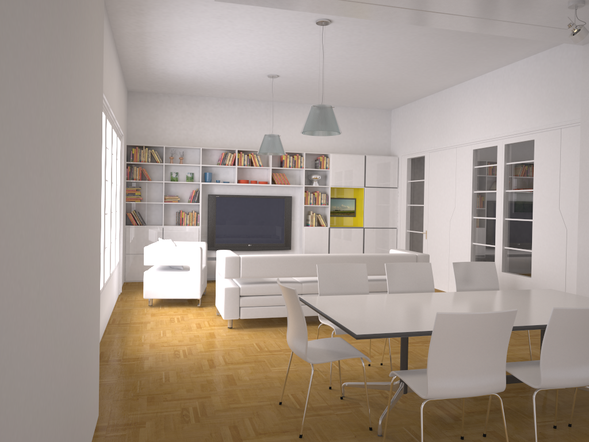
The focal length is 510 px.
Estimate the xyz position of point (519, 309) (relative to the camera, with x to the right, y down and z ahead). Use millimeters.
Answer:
(1639, 720, 3712)

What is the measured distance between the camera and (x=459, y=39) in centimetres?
621

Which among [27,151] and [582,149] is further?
[582,149]

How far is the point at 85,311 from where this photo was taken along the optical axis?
2.74m

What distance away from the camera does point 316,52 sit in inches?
270

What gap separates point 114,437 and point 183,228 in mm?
6432

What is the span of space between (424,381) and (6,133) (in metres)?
2.46

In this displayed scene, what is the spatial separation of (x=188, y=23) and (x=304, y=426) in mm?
4516

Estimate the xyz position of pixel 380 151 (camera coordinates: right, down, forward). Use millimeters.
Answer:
(1829, -1247, 10846)

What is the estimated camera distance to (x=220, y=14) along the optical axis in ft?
18.1

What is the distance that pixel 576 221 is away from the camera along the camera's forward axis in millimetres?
6073

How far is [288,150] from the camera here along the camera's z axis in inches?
406

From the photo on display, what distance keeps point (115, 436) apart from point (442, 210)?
697cm

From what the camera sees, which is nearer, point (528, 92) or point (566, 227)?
point (566, 227)

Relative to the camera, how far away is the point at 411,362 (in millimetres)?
4768

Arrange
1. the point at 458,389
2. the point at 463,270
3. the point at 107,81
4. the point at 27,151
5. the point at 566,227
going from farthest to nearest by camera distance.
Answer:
the point at 566,227
the point at 107,81
the point at 463,270
the point at 458,389
the point at 27,151

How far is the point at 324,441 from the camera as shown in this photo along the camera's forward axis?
3.15 meters

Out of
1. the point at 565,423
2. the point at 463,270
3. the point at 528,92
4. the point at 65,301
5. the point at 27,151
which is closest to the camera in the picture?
the point at 27,151

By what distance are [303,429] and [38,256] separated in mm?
2286

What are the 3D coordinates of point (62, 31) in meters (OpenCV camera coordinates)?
(-0.89, -0.68, 1.95)

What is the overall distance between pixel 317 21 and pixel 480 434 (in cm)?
435

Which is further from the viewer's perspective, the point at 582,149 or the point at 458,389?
the point at 582,149

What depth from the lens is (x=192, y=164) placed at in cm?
946
